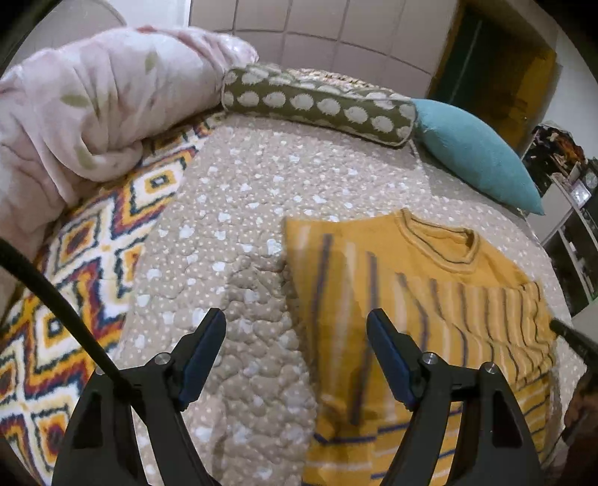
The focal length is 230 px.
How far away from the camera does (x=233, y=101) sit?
38.1cm

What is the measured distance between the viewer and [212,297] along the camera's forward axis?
0.604 feet

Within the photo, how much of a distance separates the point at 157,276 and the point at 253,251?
9.8 cm

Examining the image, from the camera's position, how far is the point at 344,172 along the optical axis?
337 mm

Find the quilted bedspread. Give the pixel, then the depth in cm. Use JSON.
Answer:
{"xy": [239, 209], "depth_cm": 25.3}

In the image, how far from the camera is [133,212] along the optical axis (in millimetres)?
229

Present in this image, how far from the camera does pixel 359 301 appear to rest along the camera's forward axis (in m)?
0.170

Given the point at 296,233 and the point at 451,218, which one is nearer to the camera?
the point at 296,233

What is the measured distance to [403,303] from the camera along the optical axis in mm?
174

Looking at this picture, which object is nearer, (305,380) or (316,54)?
(305,380)

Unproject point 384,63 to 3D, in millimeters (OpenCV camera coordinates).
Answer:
(723, -1549, 1326)

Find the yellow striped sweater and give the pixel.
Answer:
(422,299)

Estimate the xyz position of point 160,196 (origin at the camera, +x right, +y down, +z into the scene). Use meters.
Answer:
(-0.174, -0.070, 0.252)

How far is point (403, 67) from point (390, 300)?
2.115 m

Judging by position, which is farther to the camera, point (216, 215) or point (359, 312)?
point (216, 215)

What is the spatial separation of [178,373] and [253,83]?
468 millimetres

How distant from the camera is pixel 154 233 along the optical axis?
0.694ft

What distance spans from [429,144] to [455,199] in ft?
0.424

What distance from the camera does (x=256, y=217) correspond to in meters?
0.249
